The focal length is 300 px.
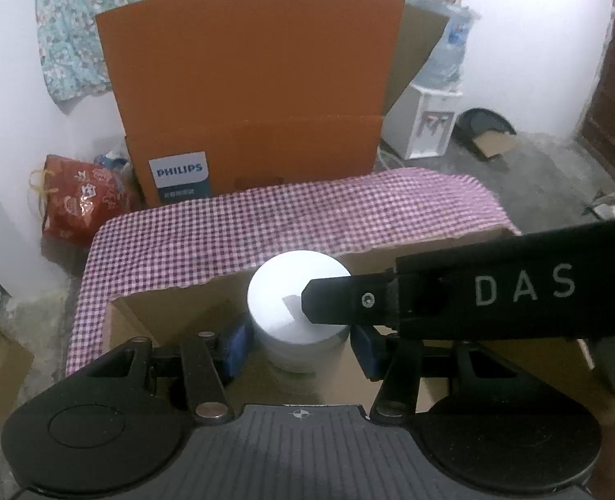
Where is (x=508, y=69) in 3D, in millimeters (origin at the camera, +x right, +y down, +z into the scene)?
(1159, -1035, 1242)

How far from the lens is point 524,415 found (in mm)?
50

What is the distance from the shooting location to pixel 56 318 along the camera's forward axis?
0.704 meters

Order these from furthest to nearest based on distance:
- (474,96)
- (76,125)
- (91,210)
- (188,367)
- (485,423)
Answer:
(474,96) → (76,125) → (91,210) → (188,367) → (485,423)

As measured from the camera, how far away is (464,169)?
129.7 cm

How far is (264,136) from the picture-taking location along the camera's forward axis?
44.6 centimetres

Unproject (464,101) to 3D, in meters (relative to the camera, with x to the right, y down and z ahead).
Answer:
(0.864, -0.813, 1.378)

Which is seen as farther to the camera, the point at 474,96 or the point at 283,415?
the point at 474,96

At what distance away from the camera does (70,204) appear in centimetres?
62.7

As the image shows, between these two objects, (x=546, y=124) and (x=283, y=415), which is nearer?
(x=283, y=415)

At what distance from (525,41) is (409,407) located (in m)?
2.023

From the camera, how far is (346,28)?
1.074 feet

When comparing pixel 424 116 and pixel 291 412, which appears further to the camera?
pixel 424 116

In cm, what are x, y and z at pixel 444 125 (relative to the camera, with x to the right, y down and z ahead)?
(61.1, -55.2, 118.7)

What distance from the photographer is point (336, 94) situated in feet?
1.340

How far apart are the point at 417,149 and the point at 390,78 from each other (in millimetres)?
954

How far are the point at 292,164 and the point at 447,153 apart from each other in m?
1.179

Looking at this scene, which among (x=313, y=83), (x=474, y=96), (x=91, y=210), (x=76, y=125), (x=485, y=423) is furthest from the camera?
(x=474, y=96)

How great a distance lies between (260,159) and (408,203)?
24.5 cm

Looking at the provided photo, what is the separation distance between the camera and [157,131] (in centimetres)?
39.2

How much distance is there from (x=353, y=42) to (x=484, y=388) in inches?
16.80

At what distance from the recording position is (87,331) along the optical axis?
0.815 ft

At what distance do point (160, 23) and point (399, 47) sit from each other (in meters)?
0.333
